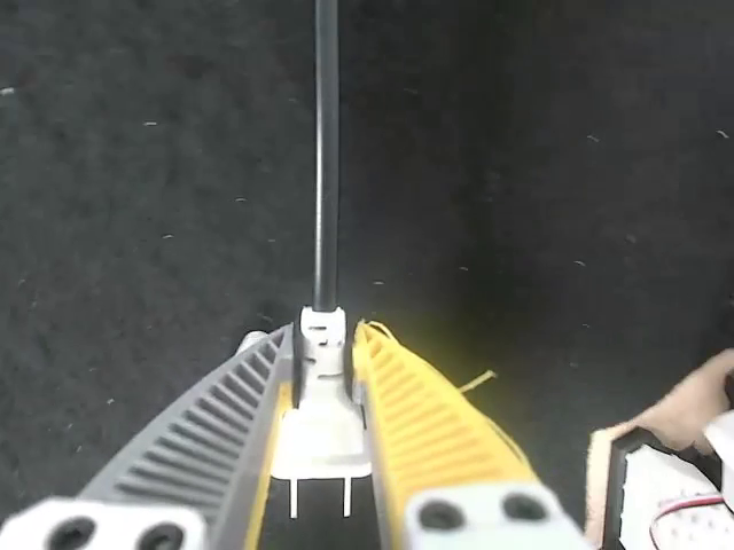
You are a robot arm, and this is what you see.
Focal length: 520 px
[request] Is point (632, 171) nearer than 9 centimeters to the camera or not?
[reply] No
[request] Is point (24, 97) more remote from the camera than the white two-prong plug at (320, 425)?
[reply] Yes
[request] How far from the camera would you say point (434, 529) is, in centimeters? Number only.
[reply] 7.1
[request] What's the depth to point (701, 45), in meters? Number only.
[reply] 0.177
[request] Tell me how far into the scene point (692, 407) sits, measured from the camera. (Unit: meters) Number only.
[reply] 0.212
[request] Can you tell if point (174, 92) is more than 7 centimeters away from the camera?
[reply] Yes
